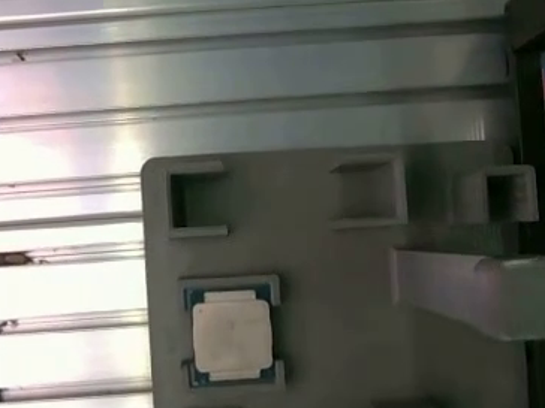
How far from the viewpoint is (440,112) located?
35.9cm

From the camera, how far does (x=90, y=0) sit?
13.53 inches

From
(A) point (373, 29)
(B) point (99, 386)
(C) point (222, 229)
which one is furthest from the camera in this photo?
(A) point (373, 29)

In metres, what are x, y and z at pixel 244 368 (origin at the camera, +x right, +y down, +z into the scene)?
(-0.016, 0.091, 0.323)

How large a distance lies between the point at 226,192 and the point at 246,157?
0.023 m

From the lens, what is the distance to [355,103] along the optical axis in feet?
1.172

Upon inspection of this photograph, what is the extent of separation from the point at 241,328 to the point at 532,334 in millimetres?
157

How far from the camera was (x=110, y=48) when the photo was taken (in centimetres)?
34.4

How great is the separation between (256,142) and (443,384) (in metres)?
0.178

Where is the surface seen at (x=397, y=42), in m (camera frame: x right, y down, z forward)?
(0.073, -0.095, 0.359)

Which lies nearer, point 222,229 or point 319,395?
point 222,229

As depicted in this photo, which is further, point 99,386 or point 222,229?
point 99,386

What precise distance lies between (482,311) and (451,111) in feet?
0.561

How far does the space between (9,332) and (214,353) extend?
4.86 inches

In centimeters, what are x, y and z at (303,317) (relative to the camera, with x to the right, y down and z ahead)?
(1.7, 6.5, 34.1)

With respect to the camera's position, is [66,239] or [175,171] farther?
[66,239]

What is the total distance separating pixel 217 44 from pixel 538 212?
0.654ft

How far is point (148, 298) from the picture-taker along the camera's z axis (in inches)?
13.13

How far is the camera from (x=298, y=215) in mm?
343

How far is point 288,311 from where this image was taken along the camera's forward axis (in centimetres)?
34.1

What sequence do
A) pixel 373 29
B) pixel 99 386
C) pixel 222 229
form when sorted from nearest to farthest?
pixel 222 229 → pixel 99 386 → pixel 373 29

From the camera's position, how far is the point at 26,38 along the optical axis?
340 millimetres

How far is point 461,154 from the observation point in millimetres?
355
